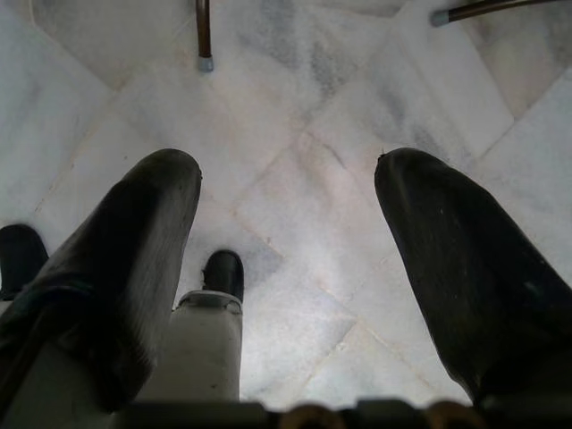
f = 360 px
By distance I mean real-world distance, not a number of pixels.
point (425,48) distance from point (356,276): 442 mm.
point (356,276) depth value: 670 mm.
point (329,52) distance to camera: 645 mm.
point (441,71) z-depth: 672 mm.
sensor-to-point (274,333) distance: 658 mm.
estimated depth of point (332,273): 665 mm.
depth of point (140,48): 605 mm.
